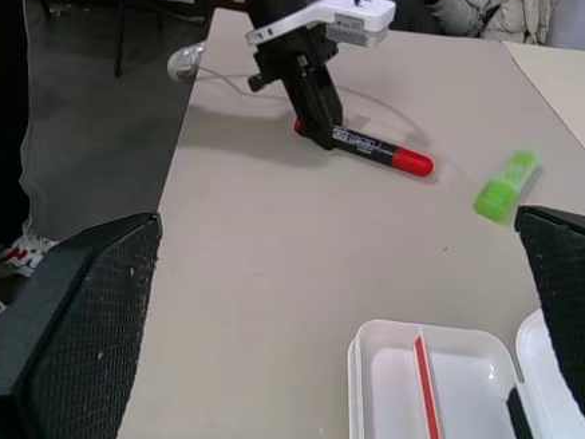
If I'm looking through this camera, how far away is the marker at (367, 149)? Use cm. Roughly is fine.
46 centimeters, roughly.

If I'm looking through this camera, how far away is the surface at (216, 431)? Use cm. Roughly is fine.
28 centimeters, roughly.

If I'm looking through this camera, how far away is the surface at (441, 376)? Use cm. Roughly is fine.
31 centimeters, roughly.

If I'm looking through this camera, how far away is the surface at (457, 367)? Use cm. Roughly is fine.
31 centimeters, roughly.

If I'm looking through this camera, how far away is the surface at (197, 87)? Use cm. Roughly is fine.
54 centimeters, roughly.

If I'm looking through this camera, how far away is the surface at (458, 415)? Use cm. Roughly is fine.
29 centimeters, roughly.

